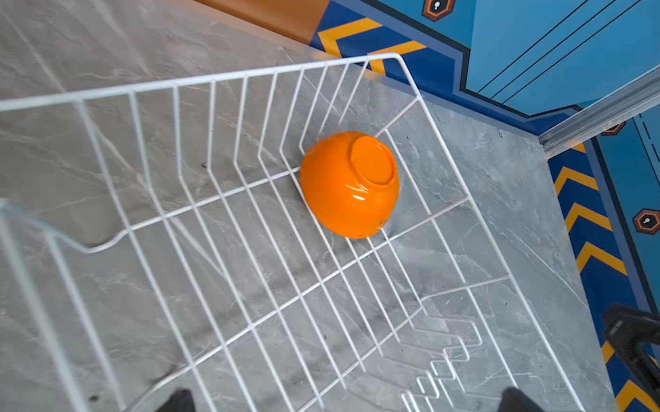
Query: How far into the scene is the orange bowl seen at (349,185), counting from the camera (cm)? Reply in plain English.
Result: 31.6 centimetres or so.
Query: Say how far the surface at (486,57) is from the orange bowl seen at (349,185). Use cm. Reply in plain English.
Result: About 37.4 centimetres, straight-line.
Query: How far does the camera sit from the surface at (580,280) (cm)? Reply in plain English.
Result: Depth: 57.5 centimetres.
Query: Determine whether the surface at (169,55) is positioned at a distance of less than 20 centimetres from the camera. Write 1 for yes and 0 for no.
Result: 0
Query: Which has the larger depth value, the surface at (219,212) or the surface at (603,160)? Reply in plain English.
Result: Looks like the surface at (603,160).
